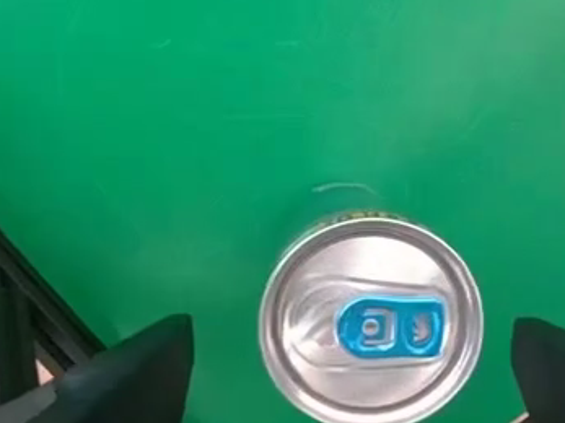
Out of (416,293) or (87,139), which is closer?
(416,293)

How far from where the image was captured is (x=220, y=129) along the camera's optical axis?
9.52 inches

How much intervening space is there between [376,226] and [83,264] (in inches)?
7.24

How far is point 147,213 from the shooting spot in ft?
0.82

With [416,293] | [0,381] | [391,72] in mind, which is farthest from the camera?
[391,72]

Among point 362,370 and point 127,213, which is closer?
point 362,370

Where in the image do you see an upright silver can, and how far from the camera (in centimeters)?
(372,324), 11.1 centimeters

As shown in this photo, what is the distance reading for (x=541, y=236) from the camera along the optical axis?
0.790 feet

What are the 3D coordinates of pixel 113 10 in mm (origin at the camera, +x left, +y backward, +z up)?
(73, -237, 87)

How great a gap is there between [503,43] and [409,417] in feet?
0.60

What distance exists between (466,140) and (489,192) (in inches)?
1.04

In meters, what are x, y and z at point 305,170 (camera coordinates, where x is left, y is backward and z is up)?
(-0.011, -0.242, 0.019)

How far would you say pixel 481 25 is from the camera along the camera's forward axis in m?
0.23

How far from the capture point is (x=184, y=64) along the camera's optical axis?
23.9 cm

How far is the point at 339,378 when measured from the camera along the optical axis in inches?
4.41

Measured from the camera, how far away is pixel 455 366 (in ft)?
0.37

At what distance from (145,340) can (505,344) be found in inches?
8.27

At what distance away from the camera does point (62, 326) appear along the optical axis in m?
0.25
